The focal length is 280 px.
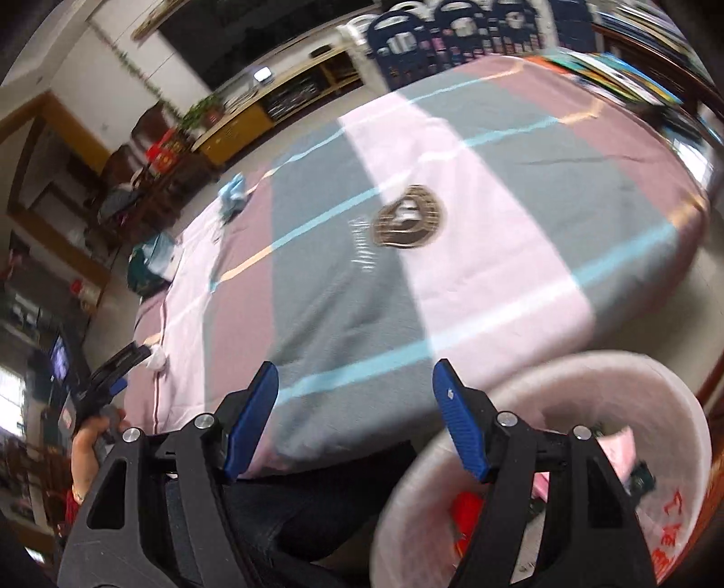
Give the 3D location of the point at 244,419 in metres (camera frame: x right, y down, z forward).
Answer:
(-0.038, 0.042, 0.081)

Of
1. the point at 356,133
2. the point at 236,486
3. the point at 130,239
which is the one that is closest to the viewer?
the point at 236,486

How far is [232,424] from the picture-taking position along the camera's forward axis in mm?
76

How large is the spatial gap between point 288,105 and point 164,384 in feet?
7.343

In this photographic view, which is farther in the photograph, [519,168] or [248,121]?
[248,121]

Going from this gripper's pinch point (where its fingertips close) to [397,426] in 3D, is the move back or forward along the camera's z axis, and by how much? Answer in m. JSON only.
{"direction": "forward", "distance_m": 0.064}

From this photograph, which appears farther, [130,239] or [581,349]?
[130,239]

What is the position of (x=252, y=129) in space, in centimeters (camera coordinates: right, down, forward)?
(-86.4, -133.2, 185.7)

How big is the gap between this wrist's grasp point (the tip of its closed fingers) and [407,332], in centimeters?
9.8

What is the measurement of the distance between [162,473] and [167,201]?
2.833 meters

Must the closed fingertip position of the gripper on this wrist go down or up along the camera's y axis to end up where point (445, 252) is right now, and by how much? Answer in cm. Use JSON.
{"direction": "up", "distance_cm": 7.3}

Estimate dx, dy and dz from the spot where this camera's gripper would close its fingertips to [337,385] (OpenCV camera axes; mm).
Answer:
(-18, 39, 92)

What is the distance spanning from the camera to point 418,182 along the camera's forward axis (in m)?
0.291

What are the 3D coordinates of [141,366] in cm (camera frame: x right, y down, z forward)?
(-40.8, 13.6, 39.3)

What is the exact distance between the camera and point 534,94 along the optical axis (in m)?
0.290

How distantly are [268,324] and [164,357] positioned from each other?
22.9 centimetres

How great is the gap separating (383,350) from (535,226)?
0.175 meters

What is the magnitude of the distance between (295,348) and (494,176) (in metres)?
0.271

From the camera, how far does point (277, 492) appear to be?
0.233 m

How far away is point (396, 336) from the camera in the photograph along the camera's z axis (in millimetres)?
221

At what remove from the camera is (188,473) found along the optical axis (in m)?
0.052

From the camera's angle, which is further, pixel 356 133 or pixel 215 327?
pixel 356 133

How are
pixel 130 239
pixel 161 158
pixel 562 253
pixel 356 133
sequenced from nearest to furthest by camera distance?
pixel 562 253, pixel 356 133, pixel 161 158, pixel 130 239

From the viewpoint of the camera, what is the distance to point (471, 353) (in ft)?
0.621

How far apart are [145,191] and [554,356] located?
2.927m

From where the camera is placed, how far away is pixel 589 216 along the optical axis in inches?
7.28

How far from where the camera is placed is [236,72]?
5.557ft
